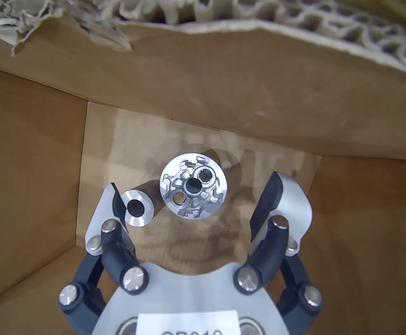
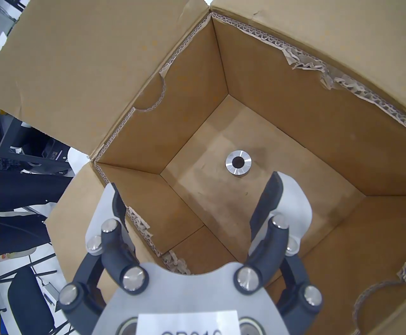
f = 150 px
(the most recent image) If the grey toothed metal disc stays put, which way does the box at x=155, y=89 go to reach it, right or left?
Right.
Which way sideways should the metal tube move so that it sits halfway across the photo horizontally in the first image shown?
Right.
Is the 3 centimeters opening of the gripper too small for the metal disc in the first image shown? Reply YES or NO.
YES.
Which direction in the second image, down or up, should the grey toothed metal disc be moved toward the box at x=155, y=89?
Up.
